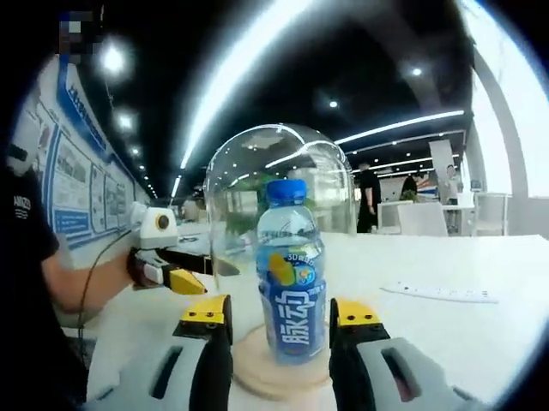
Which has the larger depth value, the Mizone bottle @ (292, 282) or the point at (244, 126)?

the point at (244, 126)

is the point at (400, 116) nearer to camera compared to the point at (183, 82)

no

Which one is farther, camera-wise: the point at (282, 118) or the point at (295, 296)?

the point at (282, 118)

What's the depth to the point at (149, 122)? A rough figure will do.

around 234cm

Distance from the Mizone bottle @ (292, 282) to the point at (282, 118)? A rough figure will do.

around 353cm

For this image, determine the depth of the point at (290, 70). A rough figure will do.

around 197cm

